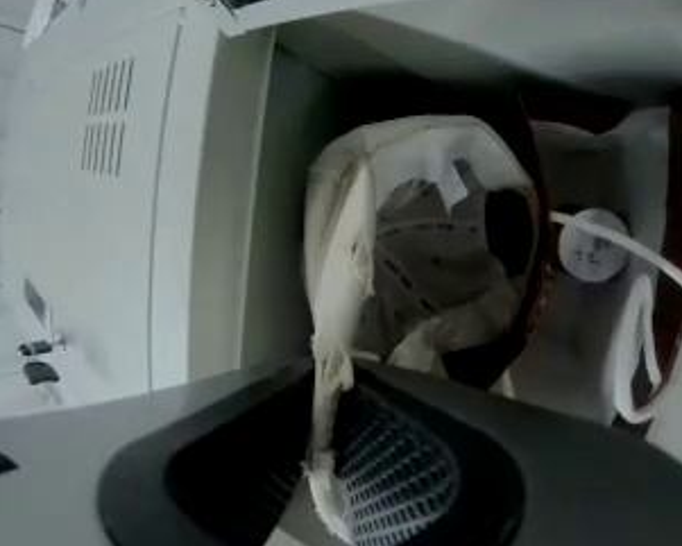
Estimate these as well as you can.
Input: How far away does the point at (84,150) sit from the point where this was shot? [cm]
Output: roughly 17.3 centimeters
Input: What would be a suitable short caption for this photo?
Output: Gripper above a pale cloth bag
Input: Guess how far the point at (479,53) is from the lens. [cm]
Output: roughly 14.1 centimeters
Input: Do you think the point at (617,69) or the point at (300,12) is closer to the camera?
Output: the point at (300,12)
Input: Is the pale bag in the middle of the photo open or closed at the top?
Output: The bag is open, so you can see inside it.
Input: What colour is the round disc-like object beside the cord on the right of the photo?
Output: The round object is white.
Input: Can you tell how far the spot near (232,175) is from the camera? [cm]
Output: roughly 12.8 centimeters
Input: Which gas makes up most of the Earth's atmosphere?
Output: Nitrogen
